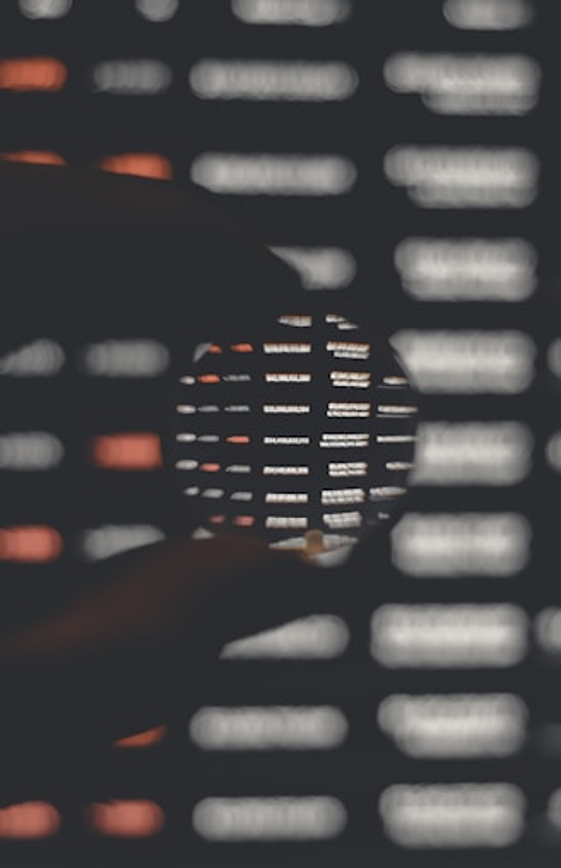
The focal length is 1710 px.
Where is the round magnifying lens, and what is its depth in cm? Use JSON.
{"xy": [295, 434], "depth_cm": 34.3}
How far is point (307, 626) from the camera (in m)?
0.422
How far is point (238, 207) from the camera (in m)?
0.414
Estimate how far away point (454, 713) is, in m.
0.427
